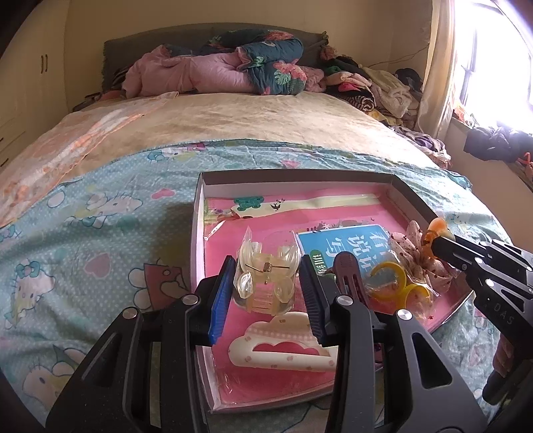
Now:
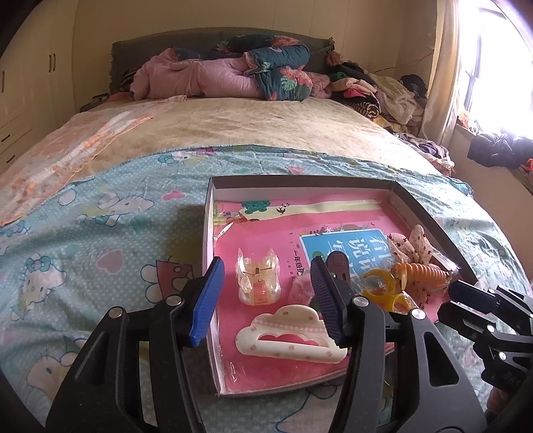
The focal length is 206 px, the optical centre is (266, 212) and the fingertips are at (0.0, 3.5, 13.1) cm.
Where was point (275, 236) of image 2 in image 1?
[270, 235]
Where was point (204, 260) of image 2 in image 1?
[193, 262]
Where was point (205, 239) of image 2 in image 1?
[194, 239]
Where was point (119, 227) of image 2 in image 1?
[106, 229]
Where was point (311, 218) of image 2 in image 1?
[307, 215]
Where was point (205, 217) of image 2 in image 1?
[193, 216]
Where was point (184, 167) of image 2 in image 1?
[174, 164]
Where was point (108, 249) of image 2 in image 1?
[96, 252]
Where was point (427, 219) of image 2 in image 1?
[427, 214]
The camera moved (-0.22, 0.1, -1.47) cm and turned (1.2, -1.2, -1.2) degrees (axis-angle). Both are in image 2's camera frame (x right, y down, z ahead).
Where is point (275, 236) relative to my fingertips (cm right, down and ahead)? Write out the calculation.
Match in image 1: (270, 235)
Lens distortion: small
Corrected for the turn = (270, 235) rotated by (-1.2, 1.2, 1.2) degrees = (274, 240)
Parallax in y = 240 - 236 = 4 px, too small to triangulate
Depth ≈ 22.4 cm
Right of the camera ≈ 1.1 cm
Down from the camera ≈ 2.7 cm
From the fingertips = (right, down, depth) - fingertips = (1.1, 2.7, 22.4) - (0.0, 3.5, 13.1) = (1.1, -0.8, 9.3) cm
Between the fingers? no
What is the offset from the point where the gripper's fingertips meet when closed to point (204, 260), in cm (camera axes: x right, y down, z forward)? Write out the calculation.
Match in image 1: (193, 262)
Lens distortion: small
Corrected for the turn = (193, 262) rotated by (-1.2, 1.2, 1.2) degrees = (196, 265)
Parallax in x = 196 - 204 = -8 px, too small to triangulate
Depth ≈ 15.4 cm
Right of the camera ≈ -4.8 cm
Down from the camera ≈ 3.9 cm
From the fingertips = (right, down, depth) - fingertips = (-4.8, 3.9, 15.4) - (0.0, 3.5, 13.1) = (-4.8, 0.4, 2.3) cm
Between the fingers? no
